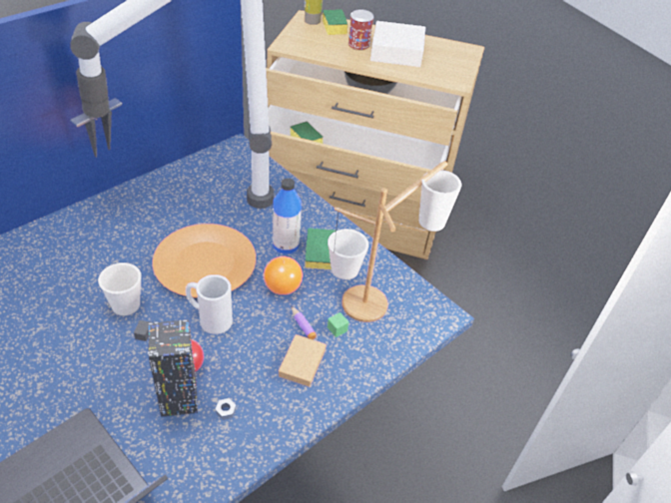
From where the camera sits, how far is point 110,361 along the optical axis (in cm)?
128.9

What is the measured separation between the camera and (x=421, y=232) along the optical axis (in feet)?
8.082

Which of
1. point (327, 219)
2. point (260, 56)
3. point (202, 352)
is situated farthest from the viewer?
point (327, 219)

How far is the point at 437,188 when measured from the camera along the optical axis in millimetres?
1322

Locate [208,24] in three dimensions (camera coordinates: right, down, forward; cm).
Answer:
(-31.0, -55.3, 157.6)

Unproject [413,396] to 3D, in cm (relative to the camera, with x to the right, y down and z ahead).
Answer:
(25.2, 46.8, 211.6)

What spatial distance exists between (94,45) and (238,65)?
19.94 inches

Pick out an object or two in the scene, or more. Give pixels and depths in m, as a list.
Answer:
- sponge [318, 249]: 1.524 m
- plate [203, 256]: 1.507 m
- block [142, 330]: 1.322 m
- nut [228, 413]: 1.210 m

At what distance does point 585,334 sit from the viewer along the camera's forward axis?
2359 millimetres

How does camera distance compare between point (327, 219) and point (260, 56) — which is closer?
point (260, 56)

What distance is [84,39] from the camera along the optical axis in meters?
1.256

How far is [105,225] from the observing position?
1562 millimetres

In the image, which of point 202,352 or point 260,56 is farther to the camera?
point 260,56

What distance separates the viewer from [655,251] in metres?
1.235

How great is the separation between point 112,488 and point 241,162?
94.8 centimetres

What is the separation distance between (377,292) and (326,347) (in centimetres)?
18.7

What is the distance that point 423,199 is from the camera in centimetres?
128.5

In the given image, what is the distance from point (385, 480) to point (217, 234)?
35.40 inches
